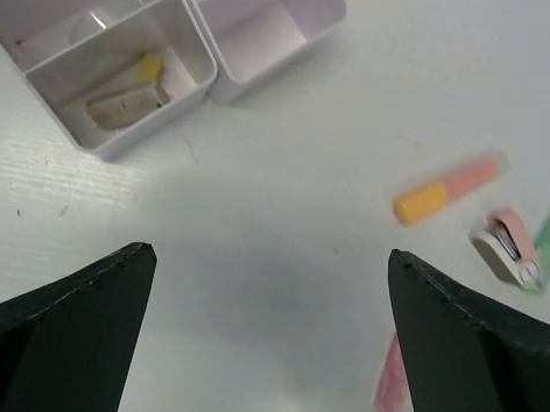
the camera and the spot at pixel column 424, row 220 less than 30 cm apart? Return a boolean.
false
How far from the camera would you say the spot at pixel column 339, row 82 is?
around 37.0 cm
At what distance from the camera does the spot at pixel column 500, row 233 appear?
around 38.7 cm
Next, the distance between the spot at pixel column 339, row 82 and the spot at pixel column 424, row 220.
around 13.8 cm
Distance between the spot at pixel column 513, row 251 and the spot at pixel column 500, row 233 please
around 2.1 cm
